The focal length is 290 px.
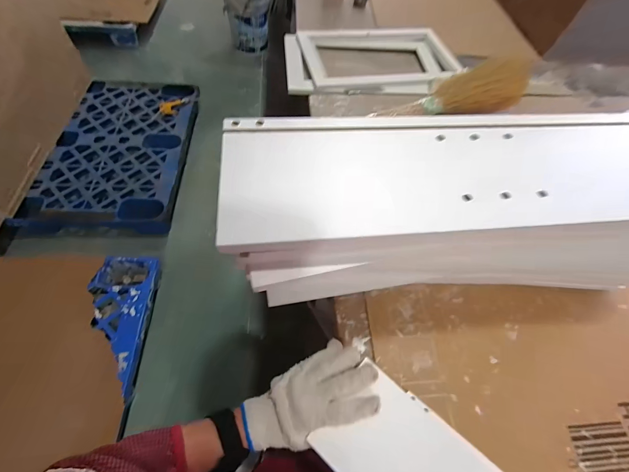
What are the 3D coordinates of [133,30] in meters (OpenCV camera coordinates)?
(-1.161, -1.324, 1.840)

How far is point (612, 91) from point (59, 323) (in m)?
1.703

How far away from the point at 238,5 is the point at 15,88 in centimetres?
128.1

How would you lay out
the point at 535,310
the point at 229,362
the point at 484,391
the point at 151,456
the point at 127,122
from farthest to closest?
the point at 127,122 → the point at 229,362 → the point at 535,310 → the point at 484,391 → the point at 151,456

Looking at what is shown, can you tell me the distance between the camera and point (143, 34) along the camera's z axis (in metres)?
1.948

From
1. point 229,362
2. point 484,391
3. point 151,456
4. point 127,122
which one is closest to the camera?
point 151,456

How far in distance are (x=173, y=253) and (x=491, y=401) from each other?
1237mm

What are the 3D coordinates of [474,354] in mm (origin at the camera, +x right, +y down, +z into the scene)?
(233, 172, 417)

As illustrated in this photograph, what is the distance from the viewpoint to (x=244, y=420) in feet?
1.105

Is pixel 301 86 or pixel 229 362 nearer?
pixel 301 86

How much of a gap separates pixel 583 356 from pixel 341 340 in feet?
1.194

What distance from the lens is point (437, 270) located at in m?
0.397

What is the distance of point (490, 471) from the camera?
330 millimetres

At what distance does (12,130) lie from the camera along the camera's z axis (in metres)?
1.126

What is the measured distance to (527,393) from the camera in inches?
15.59

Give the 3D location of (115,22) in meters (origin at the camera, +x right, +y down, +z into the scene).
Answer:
(-1.298, -1.391, 1.867)

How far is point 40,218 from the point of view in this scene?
1.166m

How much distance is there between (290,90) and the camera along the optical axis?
2.250ft

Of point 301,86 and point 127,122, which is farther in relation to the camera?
point 127,122

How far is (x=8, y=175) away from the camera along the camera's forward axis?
109.8 cm

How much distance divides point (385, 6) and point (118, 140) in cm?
165.3

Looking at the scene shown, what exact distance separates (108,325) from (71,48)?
1.337 metres
